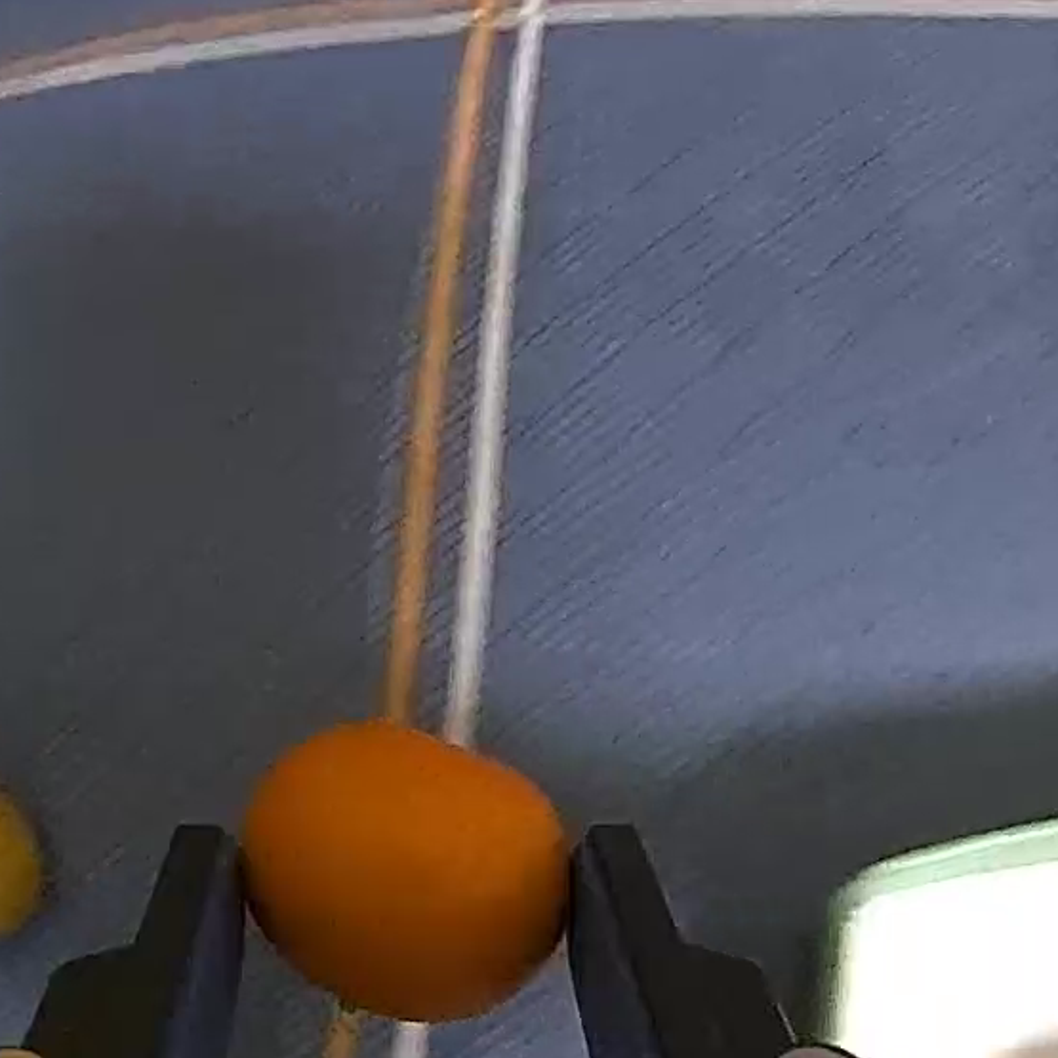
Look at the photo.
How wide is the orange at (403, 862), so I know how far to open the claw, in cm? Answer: 3.4 cm
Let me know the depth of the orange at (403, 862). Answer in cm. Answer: 11.0 cm
